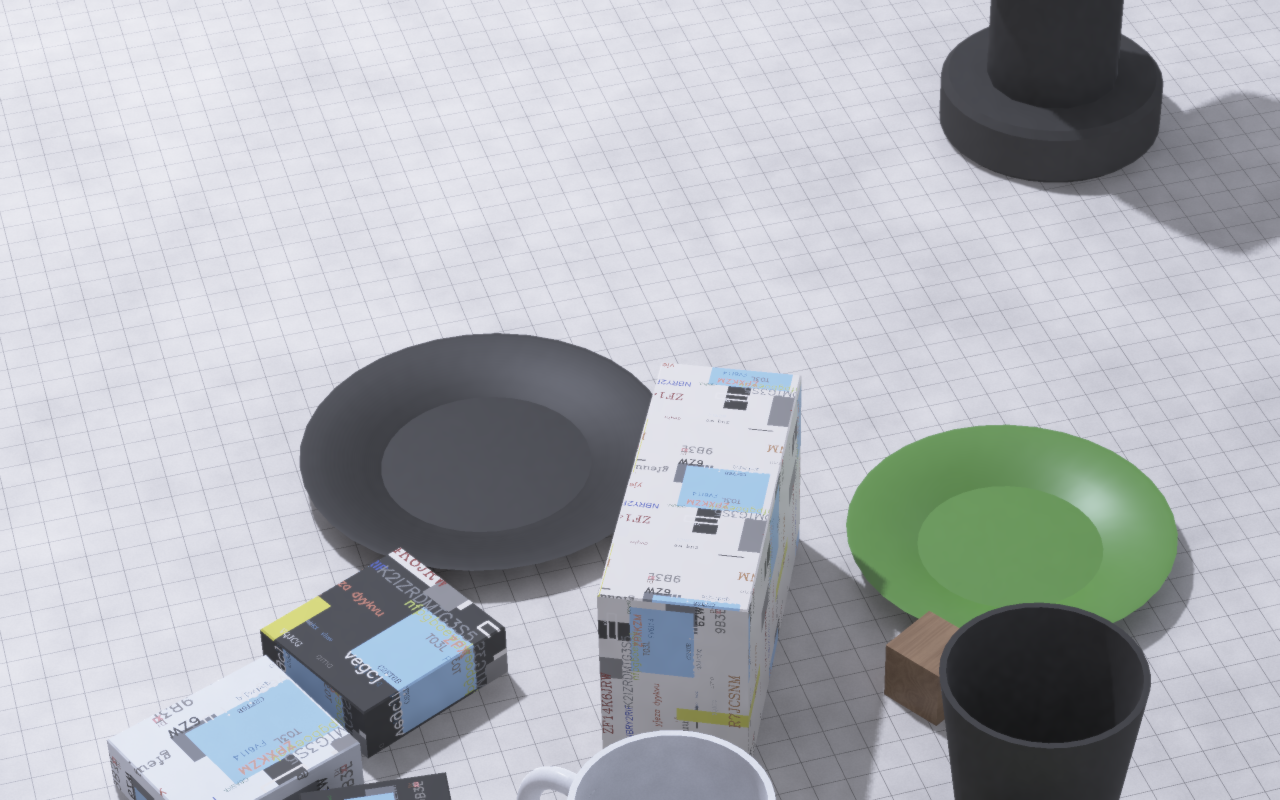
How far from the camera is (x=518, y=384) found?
1.738 meters

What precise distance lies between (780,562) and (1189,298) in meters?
0.346

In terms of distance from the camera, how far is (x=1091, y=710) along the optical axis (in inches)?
57.67

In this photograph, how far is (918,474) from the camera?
5.475 ft

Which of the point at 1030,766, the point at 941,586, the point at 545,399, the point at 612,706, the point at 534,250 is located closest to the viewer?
the point at 1030,766

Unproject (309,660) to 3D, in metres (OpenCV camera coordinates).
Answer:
(-0.152, 0.120, 1.546)

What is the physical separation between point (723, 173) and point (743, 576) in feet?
1.534

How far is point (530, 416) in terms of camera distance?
1.722 metres

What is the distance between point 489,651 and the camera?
1562mm

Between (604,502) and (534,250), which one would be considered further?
(534,250)

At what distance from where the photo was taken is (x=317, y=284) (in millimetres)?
1821

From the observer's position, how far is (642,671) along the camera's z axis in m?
1.491

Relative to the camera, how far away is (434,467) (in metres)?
1.692

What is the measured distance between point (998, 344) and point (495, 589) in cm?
31.9

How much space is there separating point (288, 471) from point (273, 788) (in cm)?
25.5

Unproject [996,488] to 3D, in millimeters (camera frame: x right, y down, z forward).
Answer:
(178, 44, 1670)

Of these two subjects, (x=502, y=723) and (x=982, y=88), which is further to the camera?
(x=982, y=88)
